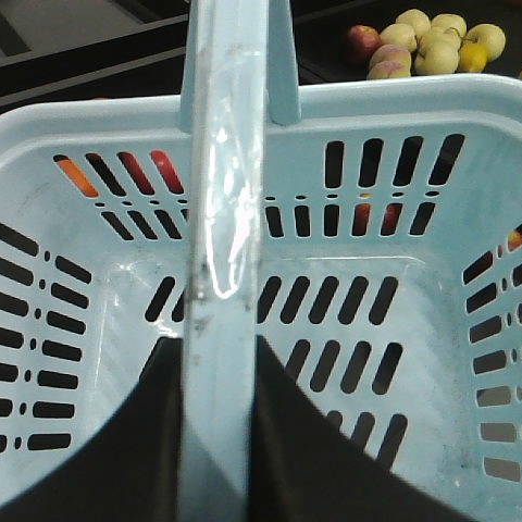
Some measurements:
the apple at pixel (361, 42) span across = 0.068 metres
more distant: the basket or the apple at pixel (361, 42) = the apple
3D dist the basket at pixel (422, 328) to the apple at pixel (361, 42) = 0.856 metres
